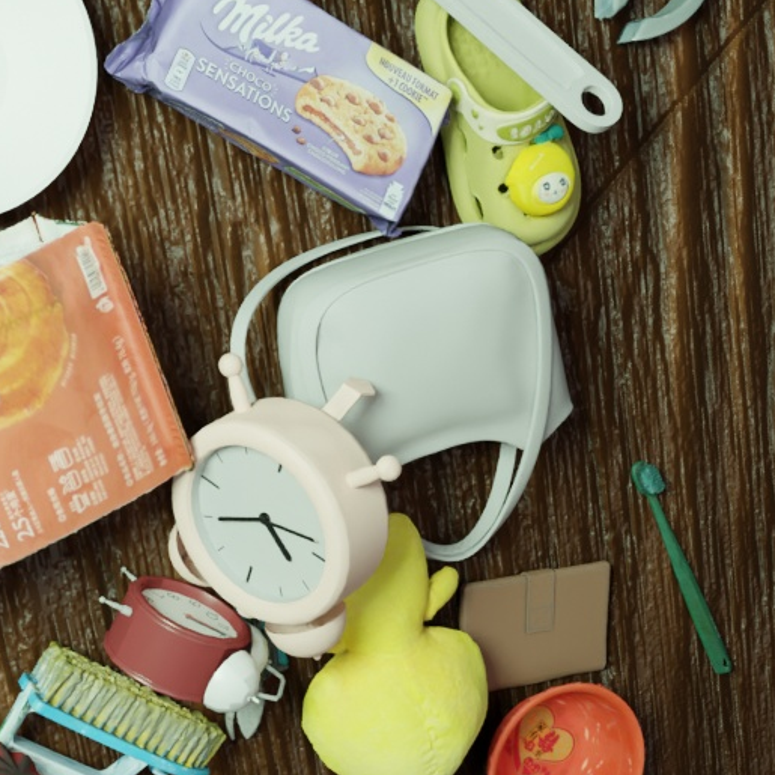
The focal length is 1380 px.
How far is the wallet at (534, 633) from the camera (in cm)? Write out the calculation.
Opposite edges: (458, 620), (608, 620)
Real span ≈ 10.8 cm
Span in the image = 608 - 458 = 150 px
Depth = focal length · real span / span in the image = 1380 · 10.8 / 150 = 99.4 cm
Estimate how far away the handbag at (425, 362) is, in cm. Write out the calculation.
Opposite edges: (264, 276), (517, 506)
Real span ≈ 22.4 cm
Span in the image = √((517 - 264)² + (506 - 276)²) = 342 px
Depth = focal length · real span / span in the image = 1380 · 22.4 / 342 = 90.4 cm
